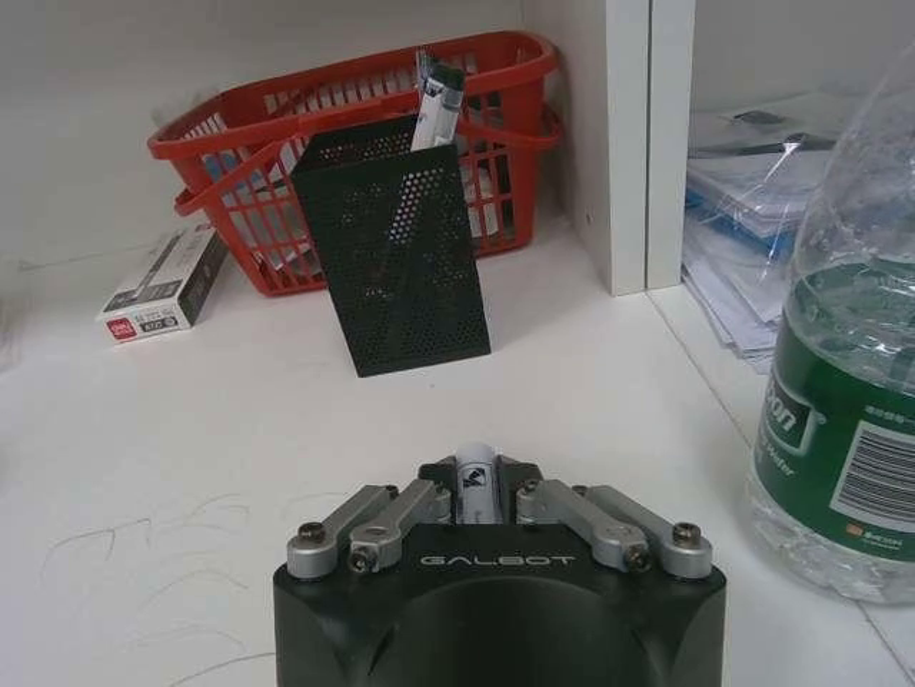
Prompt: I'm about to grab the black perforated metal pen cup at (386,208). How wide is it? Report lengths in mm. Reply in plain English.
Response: The span of the black perforated metal pen cup at (386,208) from edge to edge is 69 mm.

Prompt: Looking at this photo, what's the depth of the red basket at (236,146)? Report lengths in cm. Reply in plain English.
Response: From the viewpoint of this photo, the red basket at (236,146) is 30.7 cm away.

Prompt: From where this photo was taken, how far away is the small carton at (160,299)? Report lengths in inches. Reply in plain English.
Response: The z-distance from the camera to the small carton at (160,299) is 14.6 in.

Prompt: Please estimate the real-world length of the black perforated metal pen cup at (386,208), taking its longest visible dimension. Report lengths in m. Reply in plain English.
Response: The maximum extent of the black perforated metal pen cup at (386,208) is roughly 0.129 m.

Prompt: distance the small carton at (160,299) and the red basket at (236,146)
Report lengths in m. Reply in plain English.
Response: A straight line from the small carton at (160,299) to the red basket at (236,146) would be 0.126 m long.

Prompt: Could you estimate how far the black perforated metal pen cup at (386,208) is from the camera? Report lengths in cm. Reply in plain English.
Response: The black perforated metal pen cup at (386,208) has a depth from the camera of 24.4 cm.

